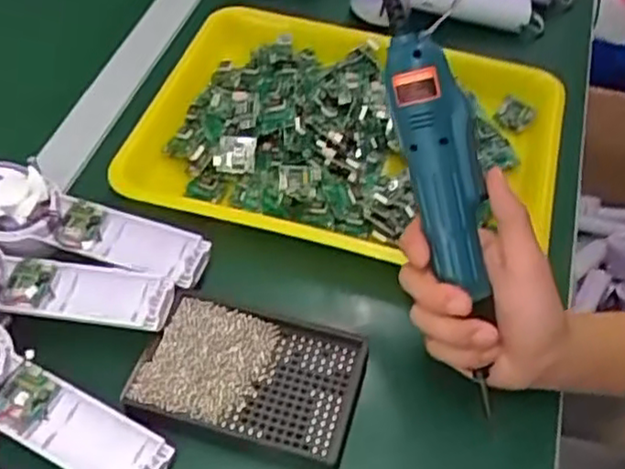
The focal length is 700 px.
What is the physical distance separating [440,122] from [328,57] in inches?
10.88

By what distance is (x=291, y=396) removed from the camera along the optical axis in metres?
0.445

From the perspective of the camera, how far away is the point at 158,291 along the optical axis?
46.3cm

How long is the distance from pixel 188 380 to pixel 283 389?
0.199 ft

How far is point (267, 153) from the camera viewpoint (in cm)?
57.0

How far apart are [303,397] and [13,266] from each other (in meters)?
0.216

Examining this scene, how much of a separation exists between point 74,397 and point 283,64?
0.352 metres

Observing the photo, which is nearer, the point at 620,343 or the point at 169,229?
the point at 620,343

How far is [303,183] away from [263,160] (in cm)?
5.2

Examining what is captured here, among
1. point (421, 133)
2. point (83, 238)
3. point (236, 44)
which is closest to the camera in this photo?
point (421, 133)

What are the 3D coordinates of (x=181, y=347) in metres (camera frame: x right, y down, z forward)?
(-0.085, 0.073, 0.451)

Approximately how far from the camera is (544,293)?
41.1cm

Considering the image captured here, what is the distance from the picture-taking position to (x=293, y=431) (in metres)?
0.431

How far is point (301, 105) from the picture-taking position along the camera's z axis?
59.2 cm

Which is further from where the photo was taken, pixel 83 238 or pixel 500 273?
pixel 83 238

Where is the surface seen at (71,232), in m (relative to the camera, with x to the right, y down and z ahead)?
(-0.169, -0.001, 0.494)

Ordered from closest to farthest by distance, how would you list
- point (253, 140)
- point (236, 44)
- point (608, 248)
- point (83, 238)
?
point (83, 238) < point (253, 140) < point (236, 44) < point (608, 248)

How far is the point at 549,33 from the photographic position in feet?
2.290

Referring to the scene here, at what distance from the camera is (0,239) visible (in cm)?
48.7

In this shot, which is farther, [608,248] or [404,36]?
[608,248]

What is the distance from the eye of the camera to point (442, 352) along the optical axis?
42.3 cm

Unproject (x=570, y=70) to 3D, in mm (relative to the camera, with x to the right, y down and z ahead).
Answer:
(261, -166, 698)

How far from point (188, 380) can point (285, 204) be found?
0.157 meters
